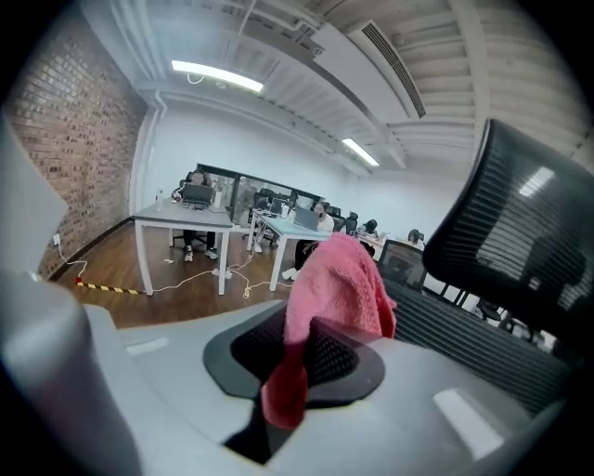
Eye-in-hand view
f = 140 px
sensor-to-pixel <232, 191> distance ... 292.3 centimeters
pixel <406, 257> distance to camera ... 104.8 centimeters
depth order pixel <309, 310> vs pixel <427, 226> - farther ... pixel <427, 226>
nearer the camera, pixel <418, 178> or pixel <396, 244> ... pixel <396, 244>
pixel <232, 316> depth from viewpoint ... 6.9 centimeters
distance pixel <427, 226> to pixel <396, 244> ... 232.9 centimeters
